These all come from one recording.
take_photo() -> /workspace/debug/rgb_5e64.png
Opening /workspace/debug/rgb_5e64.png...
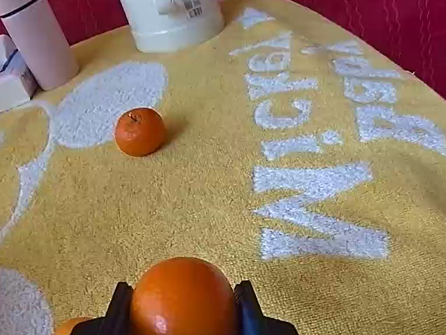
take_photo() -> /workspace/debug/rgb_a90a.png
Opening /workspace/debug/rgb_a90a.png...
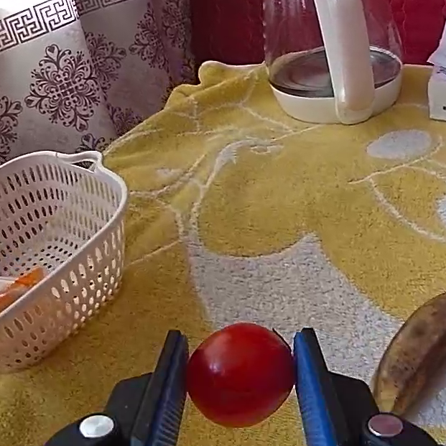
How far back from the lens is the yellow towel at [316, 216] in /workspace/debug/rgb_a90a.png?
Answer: ~12.8 in
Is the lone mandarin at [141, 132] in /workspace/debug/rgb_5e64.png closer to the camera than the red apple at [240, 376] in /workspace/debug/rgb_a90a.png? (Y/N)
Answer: N
